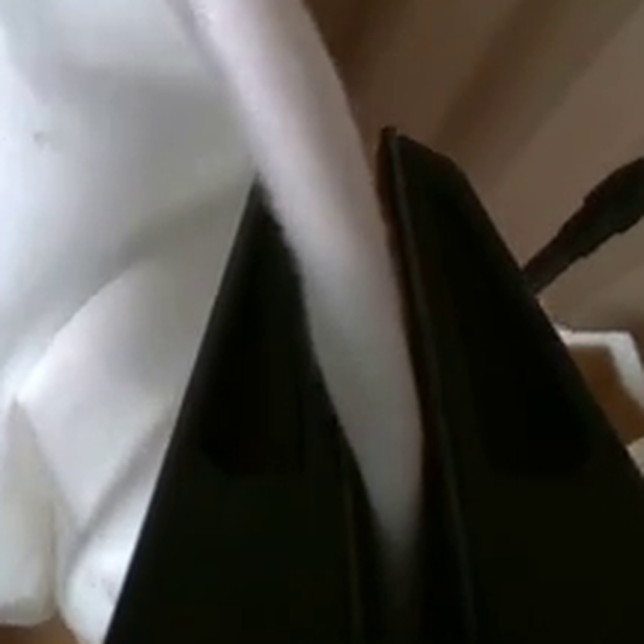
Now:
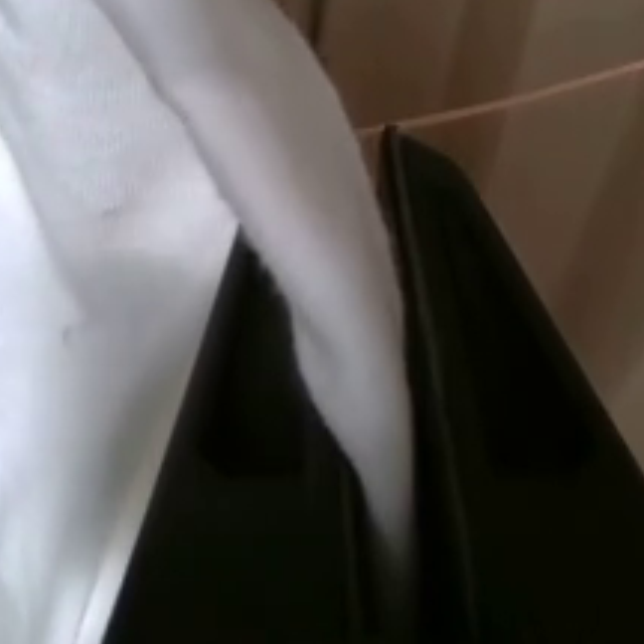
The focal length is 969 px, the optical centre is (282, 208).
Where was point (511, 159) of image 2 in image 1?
out of view
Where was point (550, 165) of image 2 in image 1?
out of view
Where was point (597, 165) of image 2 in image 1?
out of view
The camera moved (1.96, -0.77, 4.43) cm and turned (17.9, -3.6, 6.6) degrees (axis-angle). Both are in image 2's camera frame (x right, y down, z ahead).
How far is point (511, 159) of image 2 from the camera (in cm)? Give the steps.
Match in image 1: out of view, so can't triangulate
Depth ≈ 91.1 cm
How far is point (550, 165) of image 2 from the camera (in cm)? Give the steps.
Match in image 1: out of view, so can't triangulate
Depth ≈ 89.2 cm
